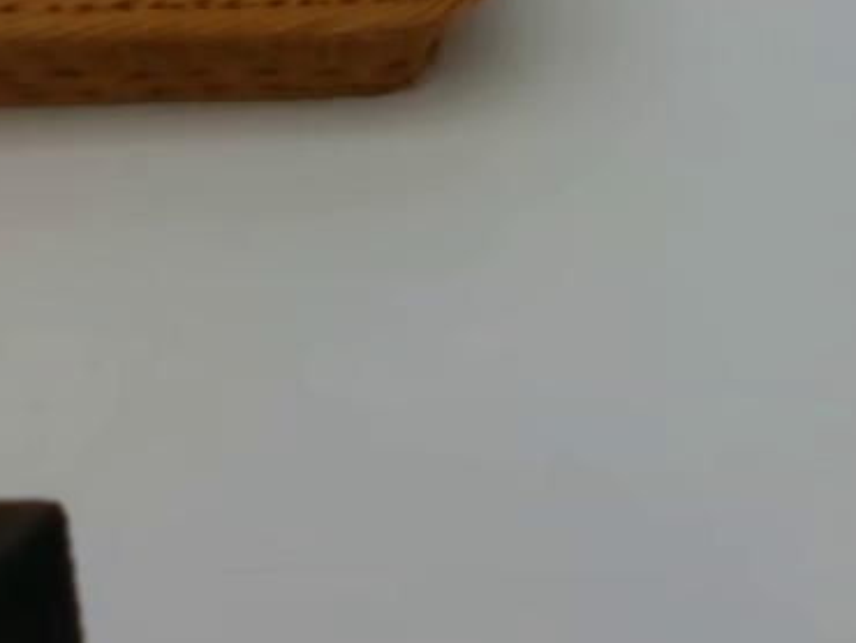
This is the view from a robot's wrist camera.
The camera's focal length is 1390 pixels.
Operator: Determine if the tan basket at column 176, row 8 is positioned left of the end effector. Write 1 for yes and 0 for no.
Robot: 1
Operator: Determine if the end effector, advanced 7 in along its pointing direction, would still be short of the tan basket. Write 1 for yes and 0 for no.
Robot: 1
